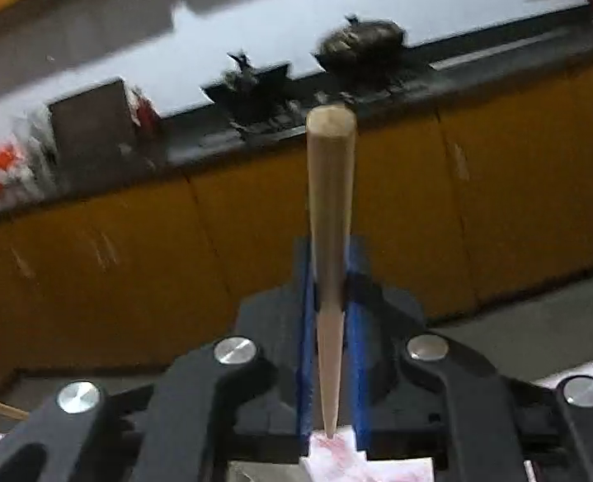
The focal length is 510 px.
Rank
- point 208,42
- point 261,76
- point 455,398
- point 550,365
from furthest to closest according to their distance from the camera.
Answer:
point 208,42 > point 261,76 > point 550,365 > point 455,398

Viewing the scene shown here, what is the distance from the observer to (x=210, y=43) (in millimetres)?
1884

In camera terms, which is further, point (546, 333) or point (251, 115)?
point (251, 115)

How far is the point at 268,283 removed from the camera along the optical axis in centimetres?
161.3

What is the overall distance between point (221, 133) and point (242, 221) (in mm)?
366

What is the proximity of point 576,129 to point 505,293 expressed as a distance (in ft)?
1.86

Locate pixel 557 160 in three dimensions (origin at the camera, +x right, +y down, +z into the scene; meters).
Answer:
(0.774, -0.211, 1.352)

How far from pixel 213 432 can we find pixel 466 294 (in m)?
1.61

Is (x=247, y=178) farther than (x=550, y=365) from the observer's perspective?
Yes

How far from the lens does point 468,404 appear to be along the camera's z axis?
70mm

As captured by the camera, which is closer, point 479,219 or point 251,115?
point 479,219

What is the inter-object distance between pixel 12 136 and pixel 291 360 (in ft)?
8.31

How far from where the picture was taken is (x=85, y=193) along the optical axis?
157.3cm

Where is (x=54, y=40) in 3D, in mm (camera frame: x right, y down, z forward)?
(-1105, -836, 1962)

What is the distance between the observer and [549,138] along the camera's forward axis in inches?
52.29

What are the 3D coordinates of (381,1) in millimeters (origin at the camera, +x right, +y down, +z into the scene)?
(320, -897, 1743)

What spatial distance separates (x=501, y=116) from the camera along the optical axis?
132.1 cm

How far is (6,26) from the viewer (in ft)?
6.04

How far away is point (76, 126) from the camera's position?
202.9 cm

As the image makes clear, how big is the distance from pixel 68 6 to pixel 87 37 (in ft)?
0.59

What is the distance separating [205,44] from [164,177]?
69.6cm

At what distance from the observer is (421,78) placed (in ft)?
5.04

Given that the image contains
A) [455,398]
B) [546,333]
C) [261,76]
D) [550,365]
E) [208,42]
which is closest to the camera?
[455,398]
